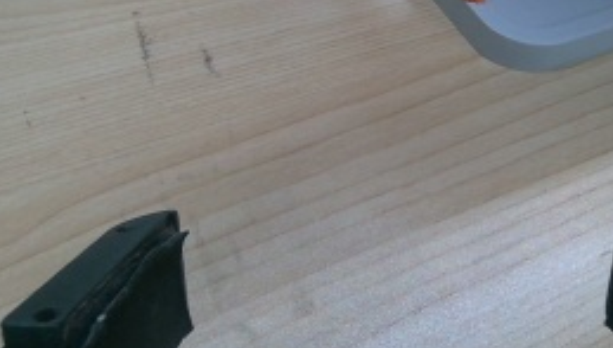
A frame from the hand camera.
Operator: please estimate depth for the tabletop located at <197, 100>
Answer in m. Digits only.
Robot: 0.181
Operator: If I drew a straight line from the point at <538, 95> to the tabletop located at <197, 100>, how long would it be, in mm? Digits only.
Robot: 117
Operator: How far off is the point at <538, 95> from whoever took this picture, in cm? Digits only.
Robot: 17.4
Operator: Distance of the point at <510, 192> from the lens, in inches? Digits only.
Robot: 6.0
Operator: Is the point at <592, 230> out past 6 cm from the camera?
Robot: yes
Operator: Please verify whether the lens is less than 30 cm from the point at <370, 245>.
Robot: yes
